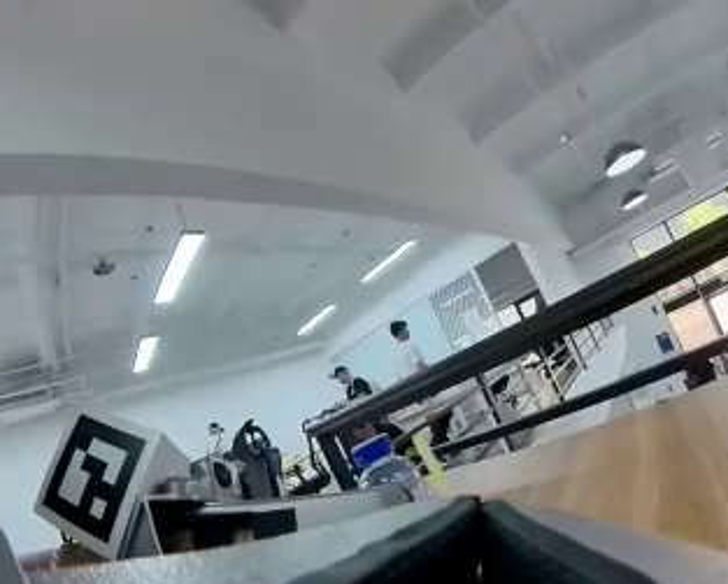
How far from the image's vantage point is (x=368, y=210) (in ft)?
8.34

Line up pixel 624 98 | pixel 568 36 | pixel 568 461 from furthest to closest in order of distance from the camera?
pixel 624 98
pixel 568 36
pixel 568 461

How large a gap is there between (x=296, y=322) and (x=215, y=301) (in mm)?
1651

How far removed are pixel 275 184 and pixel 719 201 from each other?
7.09 m

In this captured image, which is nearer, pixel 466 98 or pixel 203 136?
pixel 203 136

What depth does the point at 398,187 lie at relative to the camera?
262.0 cm

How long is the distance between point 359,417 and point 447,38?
139.01 inches

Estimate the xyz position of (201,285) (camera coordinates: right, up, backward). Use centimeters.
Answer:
(-236.0, 12.3, -518.4)

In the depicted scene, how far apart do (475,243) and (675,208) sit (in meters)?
3.93

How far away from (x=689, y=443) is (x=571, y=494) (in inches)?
7.18

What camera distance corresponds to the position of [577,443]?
52.7 centimetres

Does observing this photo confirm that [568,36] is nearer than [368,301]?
Yes

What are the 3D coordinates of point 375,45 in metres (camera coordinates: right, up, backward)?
(-0.007, 2.314, -3.055)

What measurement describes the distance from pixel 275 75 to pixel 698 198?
6846 millimetres

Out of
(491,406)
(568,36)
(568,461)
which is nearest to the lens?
(568,461)

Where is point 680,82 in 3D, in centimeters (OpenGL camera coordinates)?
(444.2, 340.9, -352.6)

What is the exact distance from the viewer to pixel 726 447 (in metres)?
0.24

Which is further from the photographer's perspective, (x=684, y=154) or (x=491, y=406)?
(x=684, y=154)

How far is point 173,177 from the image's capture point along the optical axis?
1604 millimetres

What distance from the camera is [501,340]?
2.635 ft

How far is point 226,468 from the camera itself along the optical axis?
0.706 ft

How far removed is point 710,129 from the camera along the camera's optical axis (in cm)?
388.5

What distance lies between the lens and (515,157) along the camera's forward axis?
16.211 feet
